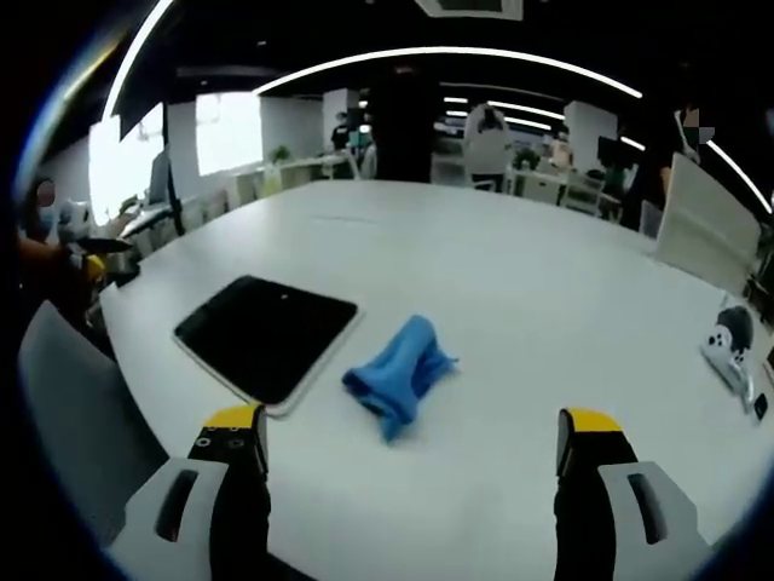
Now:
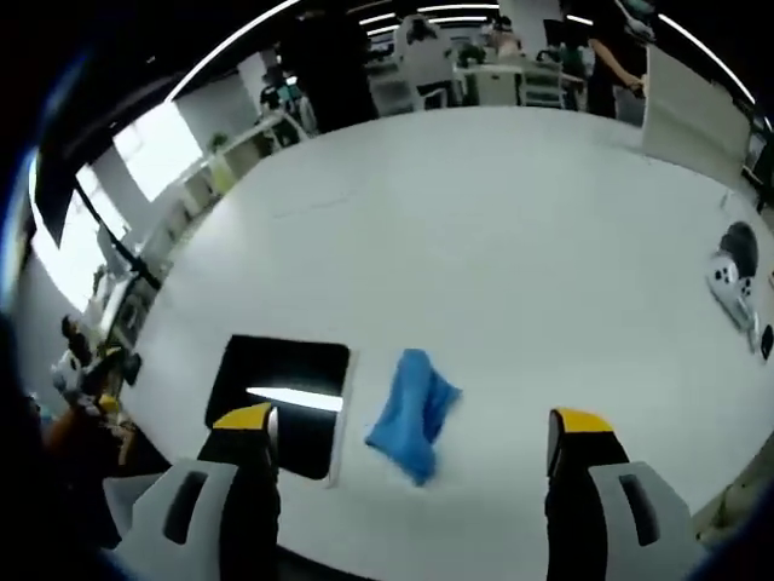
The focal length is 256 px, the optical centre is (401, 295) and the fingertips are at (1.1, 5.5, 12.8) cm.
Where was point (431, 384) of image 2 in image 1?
[429, 347]
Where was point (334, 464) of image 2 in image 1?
[297, 394]
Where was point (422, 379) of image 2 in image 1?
[424, 336]
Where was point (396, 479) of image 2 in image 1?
[362, 430]
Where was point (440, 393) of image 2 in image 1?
[436, 357]
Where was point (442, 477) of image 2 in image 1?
[419, 439]
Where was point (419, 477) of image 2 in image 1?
[391, 433]
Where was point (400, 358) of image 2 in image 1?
[406, 323]
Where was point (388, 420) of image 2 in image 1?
[378, 364]
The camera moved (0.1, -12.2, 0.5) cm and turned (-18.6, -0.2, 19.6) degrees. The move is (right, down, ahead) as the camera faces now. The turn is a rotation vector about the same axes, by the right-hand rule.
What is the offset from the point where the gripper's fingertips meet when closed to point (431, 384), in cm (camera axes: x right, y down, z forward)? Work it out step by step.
Match in image 1: (429, 347)
Lens distortion: small
With the camera's turn undone = (429, 347) rotated by (18.6, 0.2, -19.6) degrees = (431, 252)
Parallax in y = 252 − 384 = -132 px
Pixels from centre = 252 − 295 = -43 px
Depth = (focal length × move down − pixels from centre × move ahead) / parallax = (256 × (-12.2) − (-43) × 0.5) / (-132) = (-3123.2 − (-21.5)) / (-132) = -3101.7 / (-132) = 23.5 cm
Right of the camera ≈ 2.9 cm
Down from the camera ≈ 8.5 cm
Offset = (right, down, depth) − fingertips = (2.9, 8.5, 23.5) − (1.1, 5.5, 12.8) = (1.8, 3.0, 10.7) cm
Would the fingertips close on that exact spot? no
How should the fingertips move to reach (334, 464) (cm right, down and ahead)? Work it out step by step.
Match in image 1: (297, 394)
Lens distortion: too large to triangulate
Depth by eye ≈ 20.7 cm
Right of the camera ≈ -6.7 cm
Down from the camera ≈ 16.7 cm
Offset = (right, down, depth) − fingertips = (-6.7, 16.7, 20.7) − (1.1, 5.5, 12.8) = (-7.8, 11.2, 7.9) cm
Would the fingertips close on that exact spot? no
